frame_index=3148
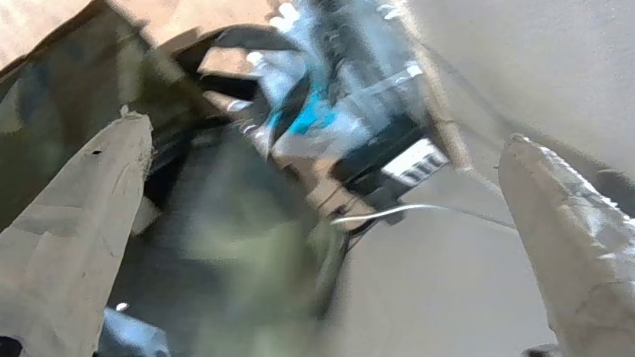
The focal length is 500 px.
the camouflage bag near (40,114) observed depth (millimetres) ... 327
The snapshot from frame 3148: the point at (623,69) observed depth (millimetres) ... 355
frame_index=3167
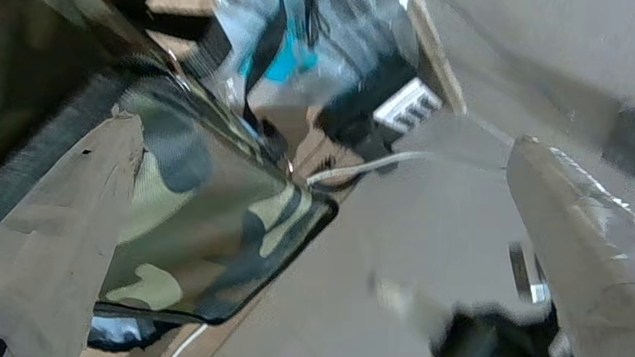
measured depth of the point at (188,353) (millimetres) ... 882
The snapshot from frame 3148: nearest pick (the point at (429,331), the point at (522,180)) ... point at (522,180)
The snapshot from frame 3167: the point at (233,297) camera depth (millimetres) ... 436
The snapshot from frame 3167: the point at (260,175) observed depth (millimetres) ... 328
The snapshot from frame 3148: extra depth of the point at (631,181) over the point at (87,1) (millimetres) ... 110
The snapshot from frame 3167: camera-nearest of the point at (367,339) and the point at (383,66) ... point at (383,66)
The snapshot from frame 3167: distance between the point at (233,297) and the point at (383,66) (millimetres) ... 385
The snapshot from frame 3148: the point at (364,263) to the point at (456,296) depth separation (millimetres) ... 127
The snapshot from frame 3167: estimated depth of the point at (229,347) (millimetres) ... 914
